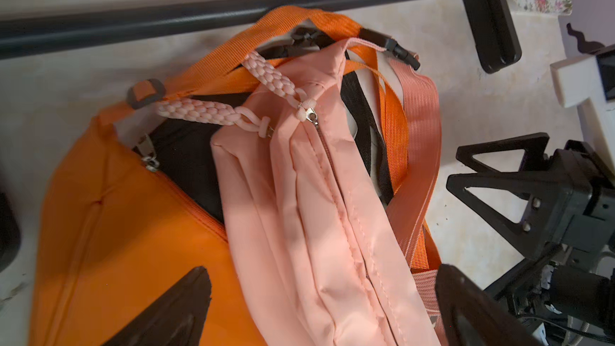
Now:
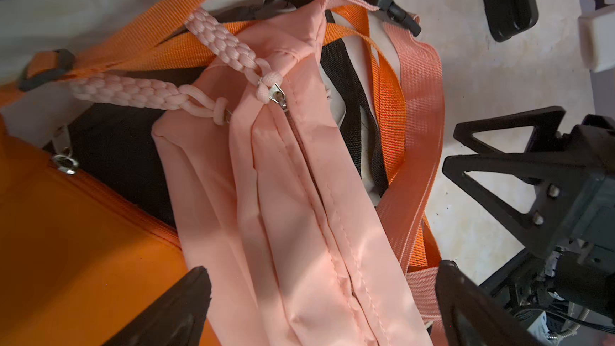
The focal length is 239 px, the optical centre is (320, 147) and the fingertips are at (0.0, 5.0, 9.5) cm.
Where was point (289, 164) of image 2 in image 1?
[318, 169]
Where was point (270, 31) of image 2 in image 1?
[302, 66]
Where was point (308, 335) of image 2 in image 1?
[333, 303]
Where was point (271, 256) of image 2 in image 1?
[305, 238]
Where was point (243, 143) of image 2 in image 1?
[285, 151]
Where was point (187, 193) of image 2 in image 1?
[236, 191]
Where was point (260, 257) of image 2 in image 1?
[297, 238]
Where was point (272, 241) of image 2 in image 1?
[306, 226]
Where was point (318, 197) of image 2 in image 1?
[340, 196]
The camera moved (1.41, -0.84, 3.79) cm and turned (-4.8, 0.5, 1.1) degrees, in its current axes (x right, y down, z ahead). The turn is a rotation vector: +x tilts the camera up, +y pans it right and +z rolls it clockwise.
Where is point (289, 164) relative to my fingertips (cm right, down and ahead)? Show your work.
Match in image 1: (318, 169)
Lens distortion: small
Corrected for the turn = (318, 169) rotated by (4.8, -0.5, -1.1) degrees = (316, 149)
Shift in x = 316 − 289 = 27 px
Pixels from centre = 316 − 320 = -4 px
Depth = (focal length × move right − pixels from centre × move ahead) ÷ shift = (239 × 1.41 − (-4) × 3.79) ÷ 27 = (336.99 − (-15.16)) ÷ 27 = 352.15 ÷ 27 = 13.0 cm
Right of the camera = (x − centre x) × depth ÷ focal length = (289 − 320) × 13.0 ÷ 239 = -1.7 cm
Down from the camera = (y − centre y) × depth ÷ focal length = (164 − 147) × 13.0 ÷ 239 = 0.9 cm
From the fingertips = (right, down, depth) − fingertips = (-1.7, 0.9, 13.0) − (0.0, 5.0, 9.5) = (-1.7, -4.1, 3.5) cm
Between the fingers? no
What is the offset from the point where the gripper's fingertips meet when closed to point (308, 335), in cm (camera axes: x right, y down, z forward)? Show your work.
Match in image 1: (333, 303)
Lens distortion: small
Corrected for the turn = (333, 303) rotated by (4.8, -0.5, -1.1) degrees = (333, 276)
Shift in y = 276 − 335 = -59 px
Pixels from centre = 276 − 147 = 129 px
Depth = (focal length × move down − pixels from centre × move ahead) ÷ shift = (239 × (-0.84) − 129 × 3.79) ÷ (-59) = (-200.76 − 488.91) ÷ (-59) = -689.67 ÷ (-59) = 11.7 cm
Right of the camera ≈ -0.6 cm
Down from the camera ≈ 8.6 cm
From the fingertips = (right, down, depth) − fingertips = (-0.6, 8.6, 11.7) − (0.0, 5.0, 9.5) = (-0.6, 3.6, 2.2) cm
Between the fingers? no
